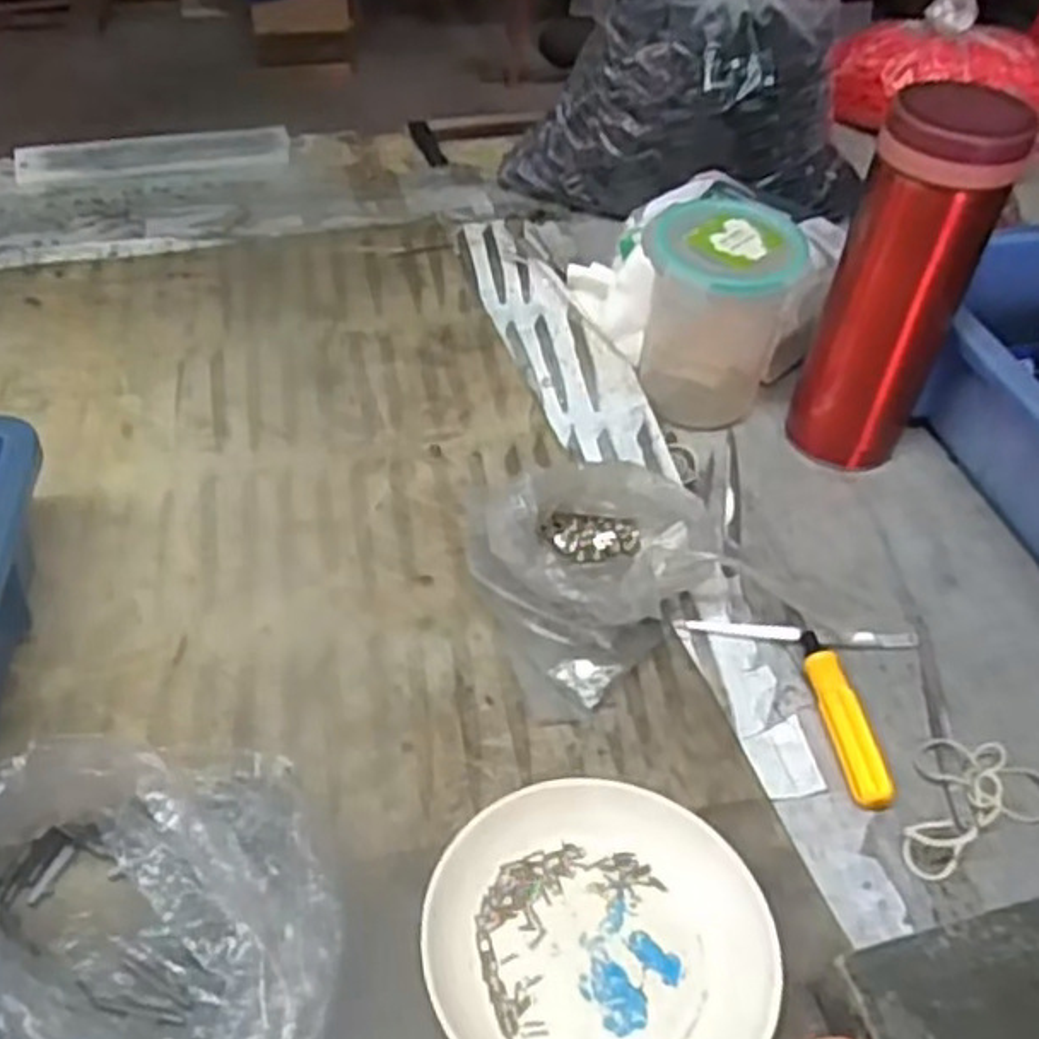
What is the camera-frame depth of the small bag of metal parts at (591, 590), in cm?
48.0
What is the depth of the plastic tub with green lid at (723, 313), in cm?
56.1
